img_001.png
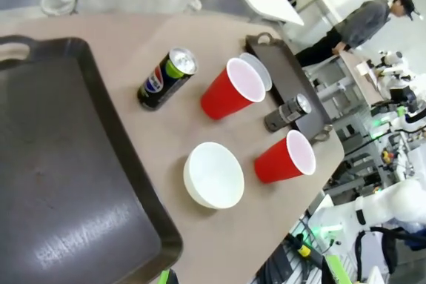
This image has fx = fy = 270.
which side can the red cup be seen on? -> Right.
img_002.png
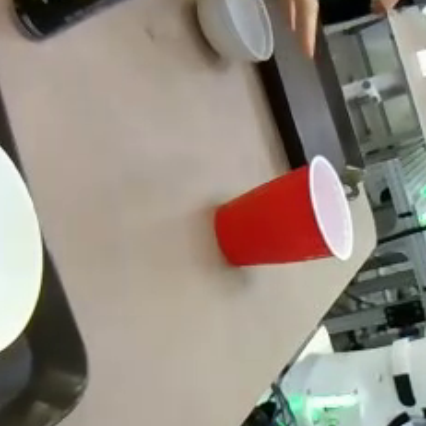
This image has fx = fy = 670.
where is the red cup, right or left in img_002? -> Right.
